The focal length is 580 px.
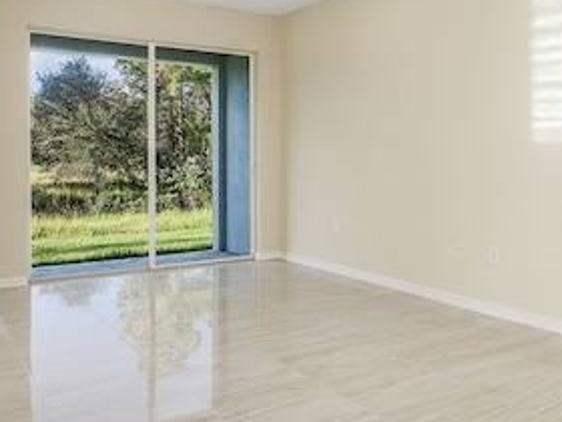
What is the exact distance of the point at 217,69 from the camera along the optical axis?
666 centimetres

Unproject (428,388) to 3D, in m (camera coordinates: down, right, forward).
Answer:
(0.89, 0.75, 2.97)

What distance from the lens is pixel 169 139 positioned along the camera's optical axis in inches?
249

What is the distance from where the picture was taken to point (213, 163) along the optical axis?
6.74 meters

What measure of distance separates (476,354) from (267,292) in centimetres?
212

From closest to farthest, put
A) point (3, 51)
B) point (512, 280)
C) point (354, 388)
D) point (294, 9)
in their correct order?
point (354, 388)
point (512, 280)
point (3, 51)
point (294, 9)

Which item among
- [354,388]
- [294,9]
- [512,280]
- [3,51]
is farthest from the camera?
[294,9]

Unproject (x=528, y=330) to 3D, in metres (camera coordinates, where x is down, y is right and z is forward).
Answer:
(0.80, 1.69, 3.89)

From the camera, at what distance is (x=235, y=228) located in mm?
6947

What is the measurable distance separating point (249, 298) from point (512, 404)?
2.58 metres

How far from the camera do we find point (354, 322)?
4.19 metres

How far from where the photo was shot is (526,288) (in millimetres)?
4010

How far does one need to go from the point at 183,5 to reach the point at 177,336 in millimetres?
3714

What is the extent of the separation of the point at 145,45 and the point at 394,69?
2.63 meters

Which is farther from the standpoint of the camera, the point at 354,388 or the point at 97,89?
the point at 97,89

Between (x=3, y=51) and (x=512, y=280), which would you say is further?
(x=3, y=51)

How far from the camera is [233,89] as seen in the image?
6.74 m

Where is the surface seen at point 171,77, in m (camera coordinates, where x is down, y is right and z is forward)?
(-1.45, -1.15, 6.29)

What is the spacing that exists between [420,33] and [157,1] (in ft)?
9.25

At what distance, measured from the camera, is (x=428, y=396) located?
9.43 ft

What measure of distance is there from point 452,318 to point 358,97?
236 cm

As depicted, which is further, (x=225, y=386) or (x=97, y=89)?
(x=97, y=89)

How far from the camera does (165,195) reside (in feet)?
20.8
